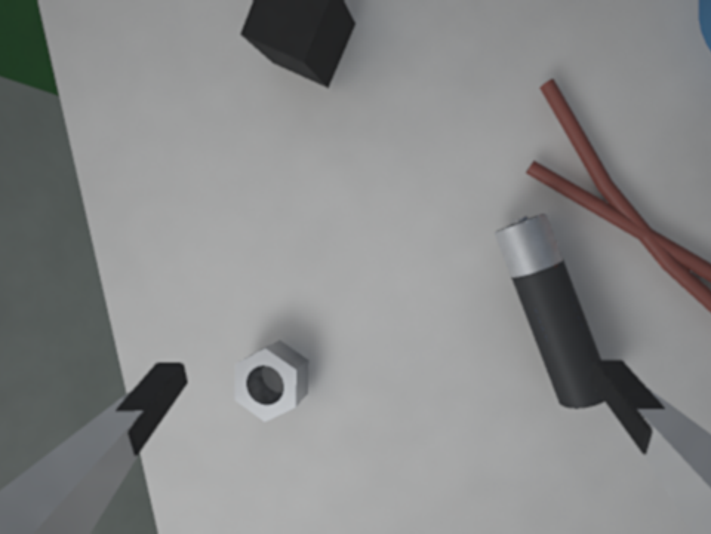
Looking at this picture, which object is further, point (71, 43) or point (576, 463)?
point (71, 43)

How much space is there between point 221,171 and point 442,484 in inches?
6.16

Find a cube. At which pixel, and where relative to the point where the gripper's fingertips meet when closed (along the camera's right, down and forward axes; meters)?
[301,34], offset (-0.026, -0.103, 0.031)

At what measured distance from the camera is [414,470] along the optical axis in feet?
0.554

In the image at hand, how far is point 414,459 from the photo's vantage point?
0.552 ft

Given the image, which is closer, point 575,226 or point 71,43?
point 575,226

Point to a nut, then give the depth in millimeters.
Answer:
[261, 392], 176 millimeters

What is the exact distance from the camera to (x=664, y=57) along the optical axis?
0.442 feet

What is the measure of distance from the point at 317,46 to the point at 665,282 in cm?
14.5

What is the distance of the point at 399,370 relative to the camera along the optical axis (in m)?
0.167

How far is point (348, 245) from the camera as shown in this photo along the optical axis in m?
0.168

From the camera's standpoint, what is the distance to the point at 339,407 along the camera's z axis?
175 millimetres

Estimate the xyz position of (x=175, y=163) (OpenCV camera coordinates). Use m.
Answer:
(-0.076, -0.044, 0.184)

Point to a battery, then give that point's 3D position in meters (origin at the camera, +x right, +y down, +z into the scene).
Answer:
(551, 309), at (0.064, 0.014, 0.133)

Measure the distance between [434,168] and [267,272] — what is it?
0.080 meters

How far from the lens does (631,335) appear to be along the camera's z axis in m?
0.144

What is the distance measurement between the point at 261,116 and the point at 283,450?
0.140 meters

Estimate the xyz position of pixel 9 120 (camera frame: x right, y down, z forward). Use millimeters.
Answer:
(-401, -170, 515)

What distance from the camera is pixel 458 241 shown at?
15.7 cm
